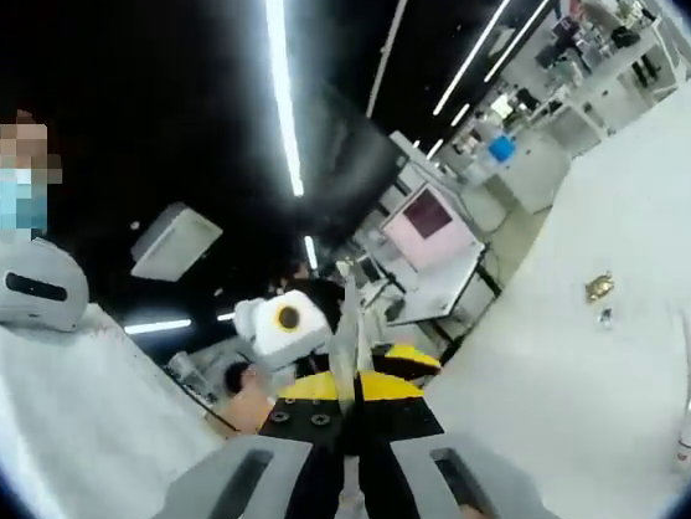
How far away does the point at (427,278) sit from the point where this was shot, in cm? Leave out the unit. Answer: 84
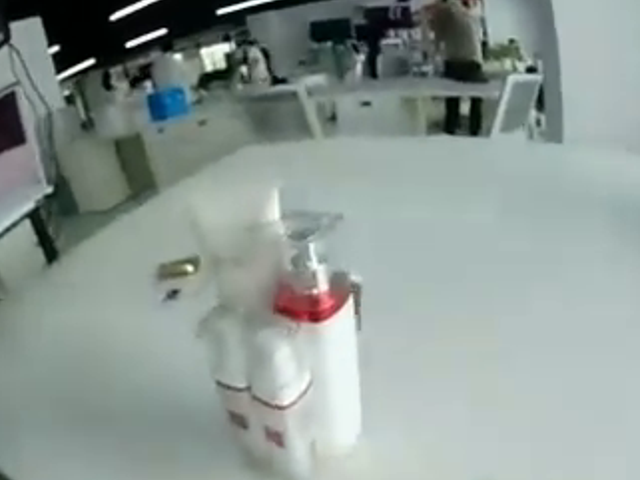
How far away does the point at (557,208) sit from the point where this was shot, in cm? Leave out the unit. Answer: 63
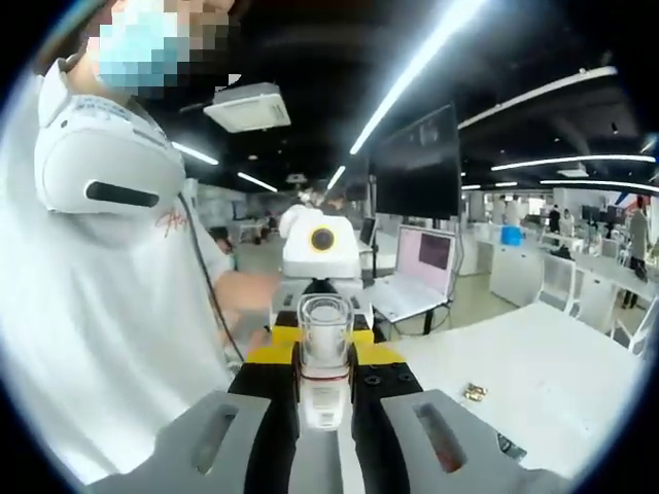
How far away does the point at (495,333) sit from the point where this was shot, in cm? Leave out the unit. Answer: 62
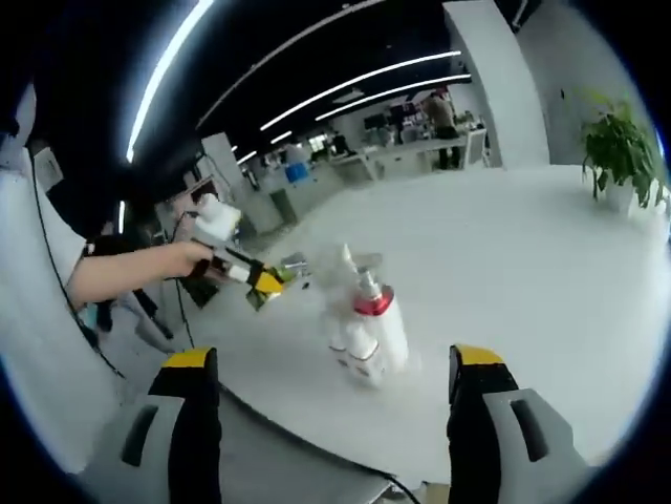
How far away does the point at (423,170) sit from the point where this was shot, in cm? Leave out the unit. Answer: 244
